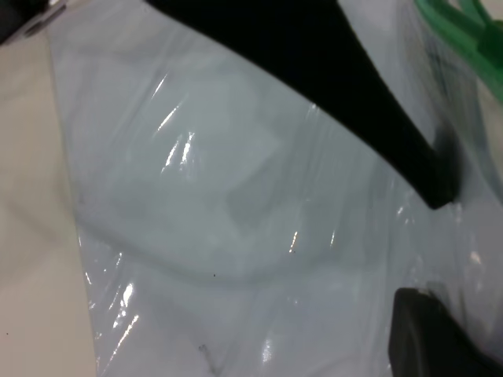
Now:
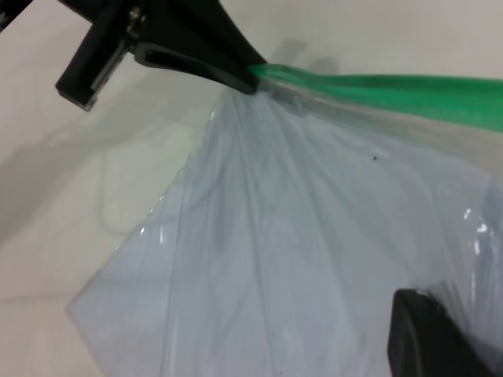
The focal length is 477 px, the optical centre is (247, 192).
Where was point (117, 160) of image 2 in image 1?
out of view
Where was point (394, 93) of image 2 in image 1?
out of view
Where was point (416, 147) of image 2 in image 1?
out of view
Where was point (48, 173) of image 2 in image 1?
out of view
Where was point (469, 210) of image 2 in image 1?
out of view
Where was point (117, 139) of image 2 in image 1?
out of view
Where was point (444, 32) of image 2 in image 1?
out of view
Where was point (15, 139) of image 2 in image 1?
out of view
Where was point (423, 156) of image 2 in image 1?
out of view
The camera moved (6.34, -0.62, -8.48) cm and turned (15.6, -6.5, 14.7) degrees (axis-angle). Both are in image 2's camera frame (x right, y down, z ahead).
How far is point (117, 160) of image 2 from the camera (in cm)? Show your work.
In image 1: out of view, so can't triangulate
Depth by eye: about 39.1 cm
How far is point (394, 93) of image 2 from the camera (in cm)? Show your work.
In image 1: out of view, so can't triangulate
Depth by eye: about 26.8 cm
